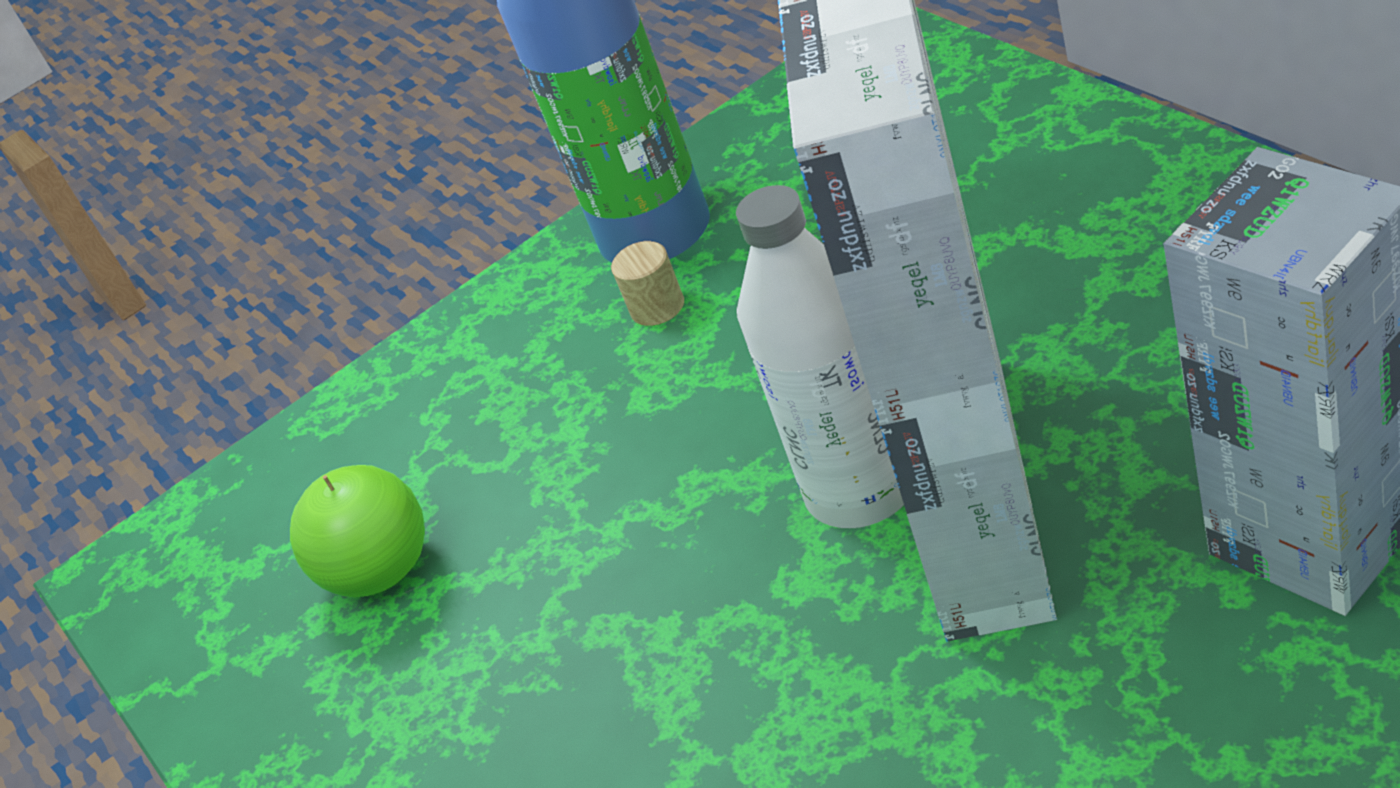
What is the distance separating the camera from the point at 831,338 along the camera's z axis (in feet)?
2.779

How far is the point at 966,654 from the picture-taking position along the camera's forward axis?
2.798 ft

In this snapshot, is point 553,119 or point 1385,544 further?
point 553,119

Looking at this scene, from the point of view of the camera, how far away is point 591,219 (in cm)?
113.5

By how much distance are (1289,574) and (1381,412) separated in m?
0.097

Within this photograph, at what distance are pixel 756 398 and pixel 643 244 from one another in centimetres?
13.3

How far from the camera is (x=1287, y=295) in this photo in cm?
69.5

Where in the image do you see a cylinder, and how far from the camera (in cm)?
(648,283), 107.4 cm

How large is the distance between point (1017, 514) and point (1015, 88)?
447 mm

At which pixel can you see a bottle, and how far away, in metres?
(811, 366), 0.855 metres

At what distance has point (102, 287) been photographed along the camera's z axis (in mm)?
2867

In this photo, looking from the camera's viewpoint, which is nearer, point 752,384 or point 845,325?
point 845,325

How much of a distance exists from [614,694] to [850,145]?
13.68 inches

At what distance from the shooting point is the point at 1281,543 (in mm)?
806

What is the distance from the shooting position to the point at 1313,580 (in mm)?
807

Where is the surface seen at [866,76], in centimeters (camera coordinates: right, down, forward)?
(6.3, -12.1, 68.6)

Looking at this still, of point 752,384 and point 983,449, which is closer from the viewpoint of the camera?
point 983,449

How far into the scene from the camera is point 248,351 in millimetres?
2756

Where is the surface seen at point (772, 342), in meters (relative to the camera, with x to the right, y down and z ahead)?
(0.034, -0.024, 0.849)
